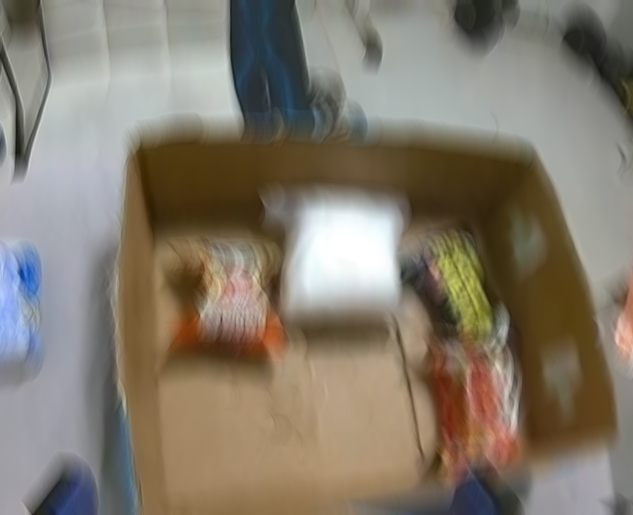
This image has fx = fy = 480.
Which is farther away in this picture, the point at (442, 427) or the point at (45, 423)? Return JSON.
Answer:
{"value": "point at (442, 427)"}
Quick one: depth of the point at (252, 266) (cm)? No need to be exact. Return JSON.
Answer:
{"value_cm": 33}
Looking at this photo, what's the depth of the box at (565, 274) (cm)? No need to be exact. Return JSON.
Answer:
{"value_cm": 35}
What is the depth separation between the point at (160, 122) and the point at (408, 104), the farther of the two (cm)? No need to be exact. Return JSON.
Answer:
{"value_cm": 81}
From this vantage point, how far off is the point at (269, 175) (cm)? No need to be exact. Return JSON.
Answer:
{"value_cm": 36}
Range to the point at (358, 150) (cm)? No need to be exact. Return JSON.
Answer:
{"value_cm": 35}
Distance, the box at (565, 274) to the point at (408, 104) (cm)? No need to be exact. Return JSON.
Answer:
{"value_cm": 142}
